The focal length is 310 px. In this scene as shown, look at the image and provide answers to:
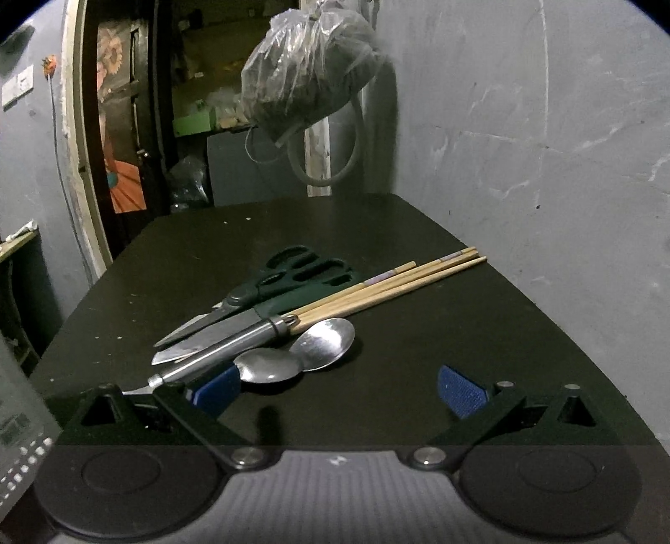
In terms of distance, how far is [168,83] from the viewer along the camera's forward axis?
55.76 inches

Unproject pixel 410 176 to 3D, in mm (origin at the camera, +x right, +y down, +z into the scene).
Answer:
(124, -197, 508)

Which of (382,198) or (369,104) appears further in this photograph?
(369,104)

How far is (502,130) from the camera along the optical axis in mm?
257

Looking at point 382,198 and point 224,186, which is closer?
point 382,198

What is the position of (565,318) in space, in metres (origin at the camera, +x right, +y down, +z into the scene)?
(0.195, 0.025, 0.216)

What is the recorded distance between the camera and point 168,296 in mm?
279

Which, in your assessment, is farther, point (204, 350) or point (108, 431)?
point (204, 350)

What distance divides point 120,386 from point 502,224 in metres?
0.378

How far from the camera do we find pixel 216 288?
0.290 meters

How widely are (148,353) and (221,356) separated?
0.249 ft

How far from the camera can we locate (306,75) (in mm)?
410

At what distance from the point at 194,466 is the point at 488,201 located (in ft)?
1.159

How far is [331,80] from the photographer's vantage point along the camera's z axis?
0.424 m

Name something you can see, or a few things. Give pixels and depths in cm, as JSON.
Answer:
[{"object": "desk", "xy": [377, 234], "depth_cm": 39.8}, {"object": "spoons", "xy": [293, 356], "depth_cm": 19.5}]

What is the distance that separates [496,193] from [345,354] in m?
0.237

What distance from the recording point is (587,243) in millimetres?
184

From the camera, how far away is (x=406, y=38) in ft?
1.295
